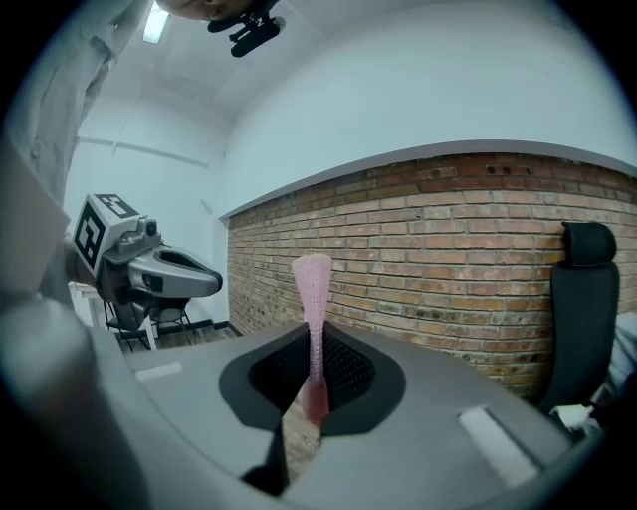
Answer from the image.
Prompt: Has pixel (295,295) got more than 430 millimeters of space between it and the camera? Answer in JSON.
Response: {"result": true}

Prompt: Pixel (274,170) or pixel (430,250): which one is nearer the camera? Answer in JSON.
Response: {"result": "pixel (430,250)"}

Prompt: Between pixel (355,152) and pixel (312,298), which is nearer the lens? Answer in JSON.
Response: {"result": "pixel (312,298)"}

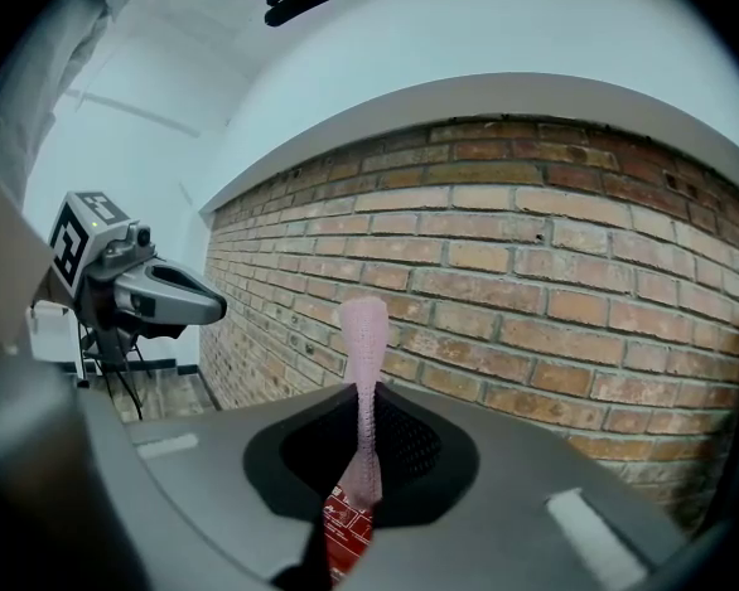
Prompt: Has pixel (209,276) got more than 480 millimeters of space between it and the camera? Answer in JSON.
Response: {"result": true}

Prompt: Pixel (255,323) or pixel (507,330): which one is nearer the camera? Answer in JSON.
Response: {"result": "pixel (507,330)"}

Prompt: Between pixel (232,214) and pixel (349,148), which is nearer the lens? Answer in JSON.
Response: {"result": "pixel (349,148)"}

